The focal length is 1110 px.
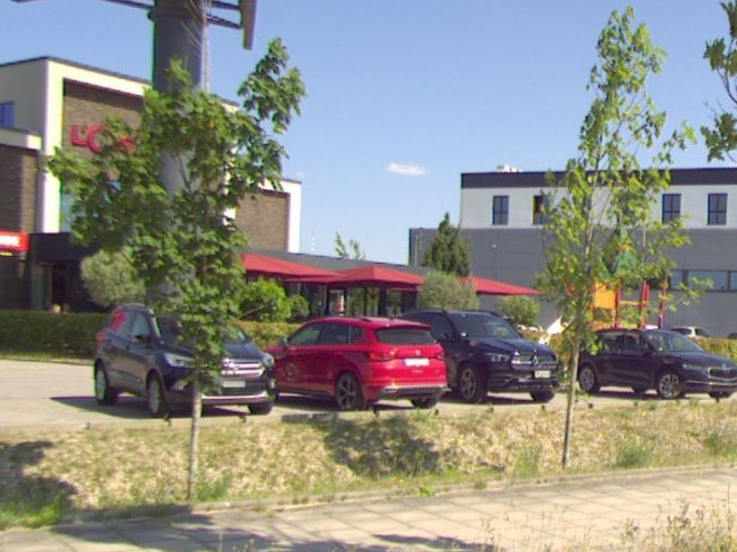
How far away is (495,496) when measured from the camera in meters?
8.85

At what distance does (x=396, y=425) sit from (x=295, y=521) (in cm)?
990

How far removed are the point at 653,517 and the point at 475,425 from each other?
10372mm

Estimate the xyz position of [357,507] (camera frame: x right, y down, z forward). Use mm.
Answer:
(-72, 1653, 8355)

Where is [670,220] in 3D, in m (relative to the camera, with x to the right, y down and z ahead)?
(4.00, -0.73, 14.45)

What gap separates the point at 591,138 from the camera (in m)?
14.9

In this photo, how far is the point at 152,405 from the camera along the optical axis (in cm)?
1784

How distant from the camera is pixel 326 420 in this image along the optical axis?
17.8 m

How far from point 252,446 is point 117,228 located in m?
4.94

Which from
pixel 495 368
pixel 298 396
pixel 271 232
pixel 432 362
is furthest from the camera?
pixel 271 232

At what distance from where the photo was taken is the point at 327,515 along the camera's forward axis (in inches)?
319

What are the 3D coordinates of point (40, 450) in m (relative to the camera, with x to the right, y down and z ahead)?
(-4.04, 2.17, 15.26)

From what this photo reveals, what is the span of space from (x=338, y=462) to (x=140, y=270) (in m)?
5.07

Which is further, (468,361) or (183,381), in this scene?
(468,361)

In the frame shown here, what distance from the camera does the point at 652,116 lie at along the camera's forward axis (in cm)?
1579

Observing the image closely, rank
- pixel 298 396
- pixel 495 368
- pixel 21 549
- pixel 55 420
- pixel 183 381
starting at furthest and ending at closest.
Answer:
pixel 298 396
pixel 495 368
pixel 55 420
pixel 183 381
pixel 21 549

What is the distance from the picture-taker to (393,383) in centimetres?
1873

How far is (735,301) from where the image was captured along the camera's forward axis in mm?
58529

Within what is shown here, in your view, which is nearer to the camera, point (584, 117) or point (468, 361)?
point (584, 117)

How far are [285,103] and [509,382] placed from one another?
9.59m

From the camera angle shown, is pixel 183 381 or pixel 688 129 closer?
pixel 183 381

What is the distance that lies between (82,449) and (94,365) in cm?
520

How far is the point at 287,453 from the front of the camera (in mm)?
16329
